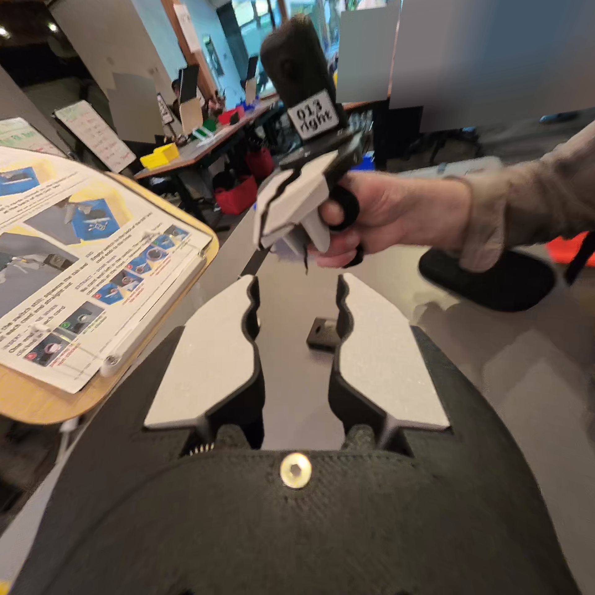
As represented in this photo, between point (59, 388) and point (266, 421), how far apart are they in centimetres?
24.5

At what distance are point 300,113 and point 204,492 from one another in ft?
0.90

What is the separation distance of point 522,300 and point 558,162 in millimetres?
177

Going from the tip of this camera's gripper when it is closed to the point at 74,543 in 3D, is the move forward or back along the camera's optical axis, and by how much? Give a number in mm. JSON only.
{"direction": "back", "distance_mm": 100}

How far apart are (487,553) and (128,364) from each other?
35.8 centimetres

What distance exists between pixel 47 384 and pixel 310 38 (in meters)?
0.40

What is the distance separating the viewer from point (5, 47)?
4.92 metres

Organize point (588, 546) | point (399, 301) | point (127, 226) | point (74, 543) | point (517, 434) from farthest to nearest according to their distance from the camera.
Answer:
point (399, 301), point (127, 226), point (517, 434), point (588, 546), point (74, 543)

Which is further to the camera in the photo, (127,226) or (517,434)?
(127,226)

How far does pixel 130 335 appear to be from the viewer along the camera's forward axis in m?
0.30

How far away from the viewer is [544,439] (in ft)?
0.87

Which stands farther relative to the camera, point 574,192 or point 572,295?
point 572,295

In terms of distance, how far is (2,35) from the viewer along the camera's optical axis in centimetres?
478.7

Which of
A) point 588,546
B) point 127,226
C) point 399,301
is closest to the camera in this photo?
point 588,546

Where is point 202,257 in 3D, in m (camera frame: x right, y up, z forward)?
(-0.153, 0.064, 0.402)

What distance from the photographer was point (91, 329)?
29.9 centimetres

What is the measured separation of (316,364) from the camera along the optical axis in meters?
0.40

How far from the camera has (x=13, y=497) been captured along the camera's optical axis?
1.22 m

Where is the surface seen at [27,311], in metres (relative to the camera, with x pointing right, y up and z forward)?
(-0.305, -0.016, 0.282)

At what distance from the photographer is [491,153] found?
2142 mm

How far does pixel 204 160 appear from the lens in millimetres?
2271

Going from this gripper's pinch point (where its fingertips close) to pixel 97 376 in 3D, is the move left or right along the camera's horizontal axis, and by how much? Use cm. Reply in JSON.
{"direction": "left", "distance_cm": 22.7}

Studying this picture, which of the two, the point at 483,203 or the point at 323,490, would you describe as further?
the point at 483,203

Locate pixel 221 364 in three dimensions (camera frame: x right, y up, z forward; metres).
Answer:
(-0.023, -0.020, 0.076)

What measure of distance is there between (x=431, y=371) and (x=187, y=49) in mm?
5035

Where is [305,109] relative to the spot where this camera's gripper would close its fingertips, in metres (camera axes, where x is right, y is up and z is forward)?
(0.007, 0.158, 0.081)

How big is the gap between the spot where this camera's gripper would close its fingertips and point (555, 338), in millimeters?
391
